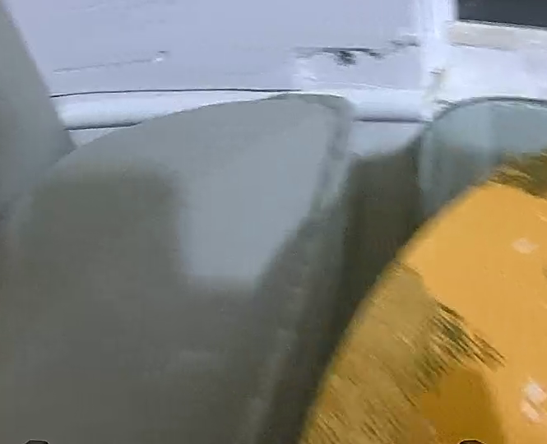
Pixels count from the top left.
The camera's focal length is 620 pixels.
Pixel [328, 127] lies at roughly 40 centimeters from the camera.
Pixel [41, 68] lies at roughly 54 centimeters from the camera.
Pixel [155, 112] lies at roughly 53 centimeters from the camera.
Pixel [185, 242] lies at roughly 35 centimeters from the camera.
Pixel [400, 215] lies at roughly 44 centimeters from the camera.
